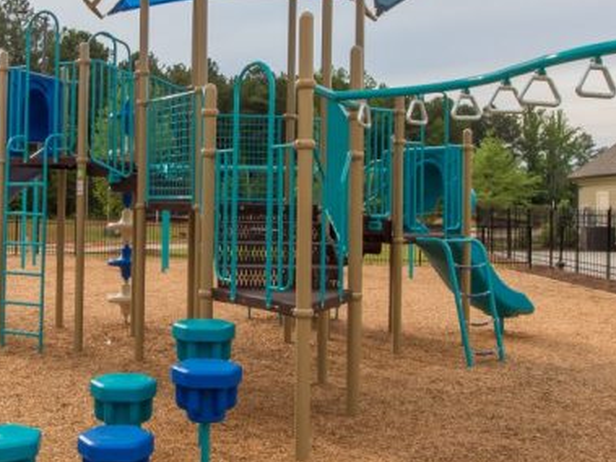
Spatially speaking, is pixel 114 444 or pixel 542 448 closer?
pixel 114 444

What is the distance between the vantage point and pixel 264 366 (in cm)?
745

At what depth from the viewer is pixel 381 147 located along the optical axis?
804 centimetres

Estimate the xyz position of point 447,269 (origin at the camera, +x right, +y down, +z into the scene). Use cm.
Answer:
(143, 37, 865)

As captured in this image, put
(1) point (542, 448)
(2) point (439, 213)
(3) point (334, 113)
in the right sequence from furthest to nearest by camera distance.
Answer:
1. (2) point (439, 213)
2. (3) point (334, 113)
3. (1) point (542, 448)

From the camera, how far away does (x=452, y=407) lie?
6.26 meters

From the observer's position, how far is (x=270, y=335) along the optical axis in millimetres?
9123

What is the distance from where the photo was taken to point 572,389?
7.06 meters

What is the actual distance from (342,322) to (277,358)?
299 cm

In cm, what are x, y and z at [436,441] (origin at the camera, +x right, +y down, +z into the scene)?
(79, 135, 538)

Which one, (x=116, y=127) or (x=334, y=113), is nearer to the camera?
(x=334, y=113)

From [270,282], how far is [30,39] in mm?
4621

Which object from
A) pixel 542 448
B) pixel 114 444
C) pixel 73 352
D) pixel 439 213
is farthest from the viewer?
pixel 439 213

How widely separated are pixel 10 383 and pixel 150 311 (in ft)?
15.0

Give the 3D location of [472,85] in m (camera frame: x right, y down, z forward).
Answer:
(0.84, -0.78, 4.19)

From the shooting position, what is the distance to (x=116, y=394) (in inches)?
170

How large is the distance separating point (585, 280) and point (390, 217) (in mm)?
10829

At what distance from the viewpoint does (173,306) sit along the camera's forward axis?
11.4 metres

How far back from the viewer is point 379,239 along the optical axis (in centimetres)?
802

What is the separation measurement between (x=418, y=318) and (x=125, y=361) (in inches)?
196

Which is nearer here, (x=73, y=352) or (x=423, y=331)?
(x=73, y=352)

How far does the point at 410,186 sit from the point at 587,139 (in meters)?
67.2

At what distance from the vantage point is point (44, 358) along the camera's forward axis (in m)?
7.32
